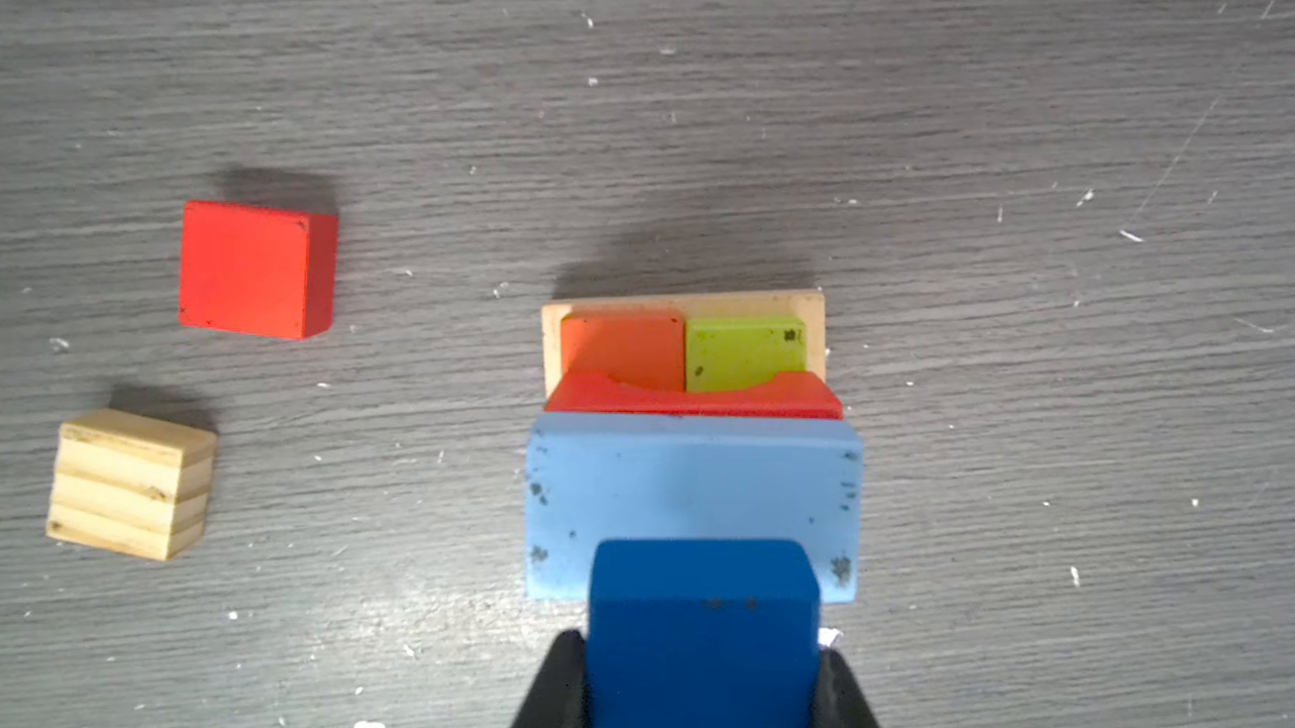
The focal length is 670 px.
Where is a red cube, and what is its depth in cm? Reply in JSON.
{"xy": [256, 256], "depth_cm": 16.7}
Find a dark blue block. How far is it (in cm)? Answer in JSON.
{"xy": [704, 610], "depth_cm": 7.9}
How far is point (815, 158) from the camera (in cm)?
18.5
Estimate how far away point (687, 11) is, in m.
0.179
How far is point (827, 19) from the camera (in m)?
0.181
